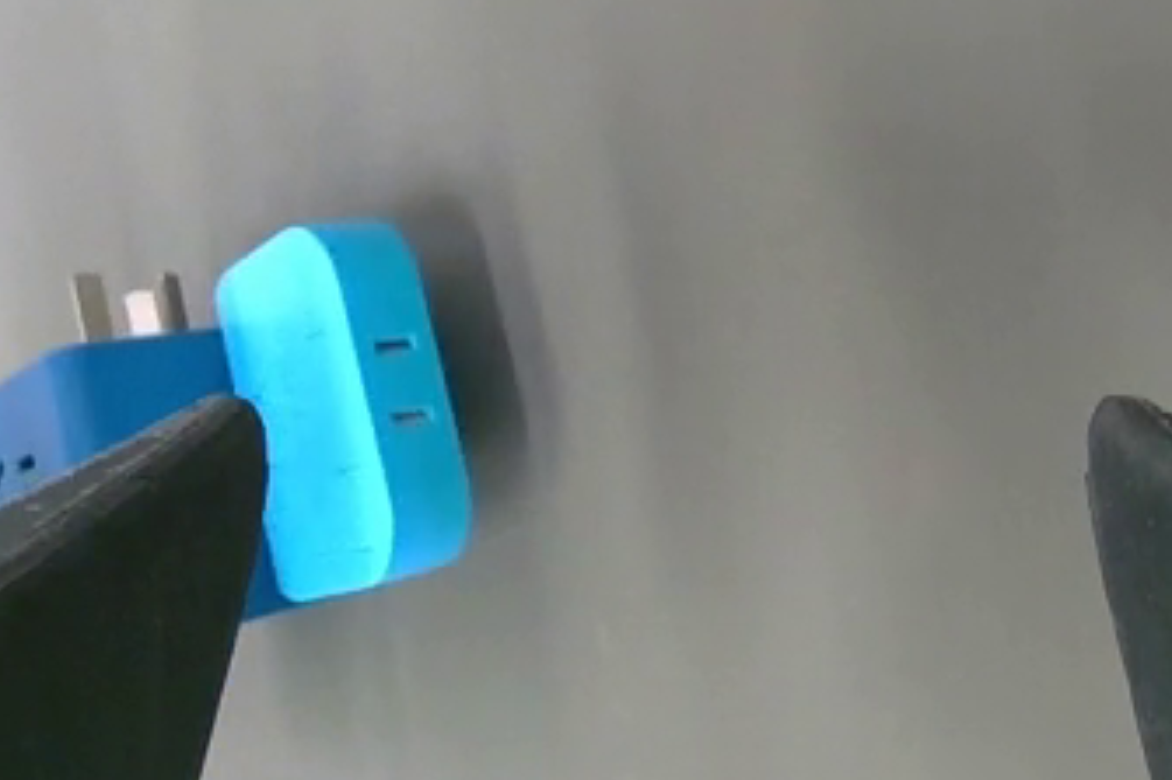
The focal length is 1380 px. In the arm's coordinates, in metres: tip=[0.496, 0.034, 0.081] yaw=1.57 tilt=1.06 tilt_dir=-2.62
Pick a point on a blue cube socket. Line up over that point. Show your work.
Blue cube socket: pixel (327, 309)
Going straight down, the gripper lands at: (965, 381)
Gap right in the image ≈ -0.105 m
Gap up in the image ≈ 0.007 m
Image right, in the arm's axes = (cos(yaw), sin(yaw)) = (cos(1.57), sin(1.57)) = (0.001, 1.000)
Image up, in the arm's axes = (-sin(yaw), cos(yaw)) = (-1.000, 0.001)
Move = gap right × image right + gap up × image up = -0.105 × (0.001, 1.000) + 0.007 × (-1.000, 0.001) = (-0.007, -0.105) m
New position = tip + move = (0.496, 0.034) + (-0.007, -0.105) = (0.489, -0.071) m
Distance to move = √((-0.007)² + (-0.105)²) = 0.105 m
Lined up to begin with (within 0.02 m)? 0.105 ≥ 0.02, so no
